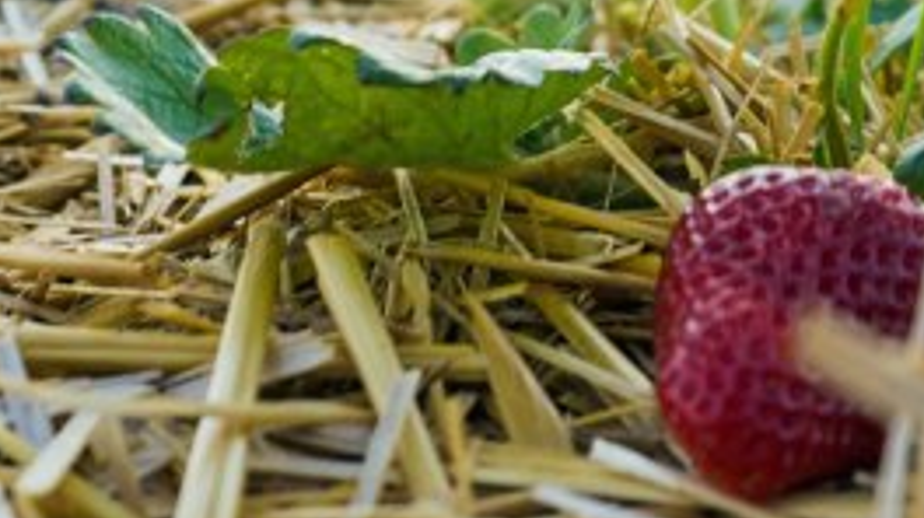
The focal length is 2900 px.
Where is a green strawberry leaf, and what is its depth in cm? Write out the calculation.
Location: (320, 92)
Opposite edges: (75, 78), (600, 78)
Size in pixels = 600 - 75 = 525 px
True size ≈ 5.4 cm
Distance from the camera = focal length * true size / size in pixels = 2900 * 5.4 / 525 = 29.8 cm
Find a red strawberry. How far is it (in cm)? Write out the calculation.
Location: (761, 306)
Opposite edges: (708, 481), (862, 176)
Size in pixels = sqrt((862 - 708)^2 + (481 - 176)^2) = 342 px
True size ≈ 3.2 cm
Distance from the camera = focal length * true size / size in pixels = 2900 * 3.2 / 342 = 27.1 cm
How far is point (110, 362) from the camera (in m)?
0.295
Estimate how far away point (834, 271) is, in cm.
27.2
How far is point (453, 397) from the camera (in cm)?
29.4
